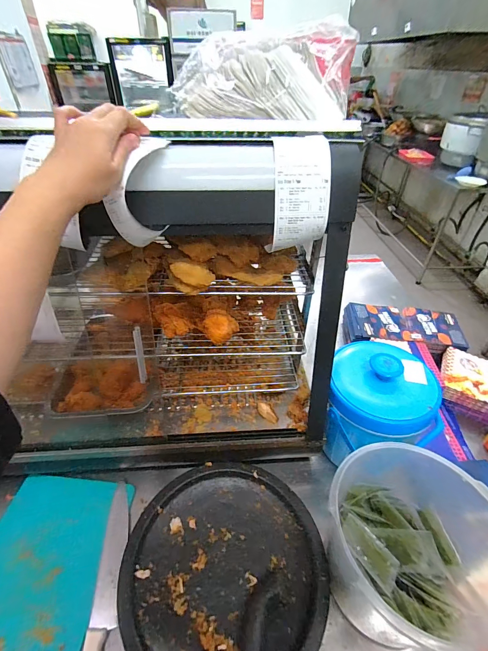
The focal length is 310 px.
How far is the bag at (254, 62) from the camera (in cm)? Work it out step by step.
Opposite edges: (181, 68), (351, 68)
Real span ~ 27.0 cm
Apparent span = 351 - 181 = 170 px
Distance = focal length * real span / apparent span = 310 * 27.0 / 170 = 49.2 cm
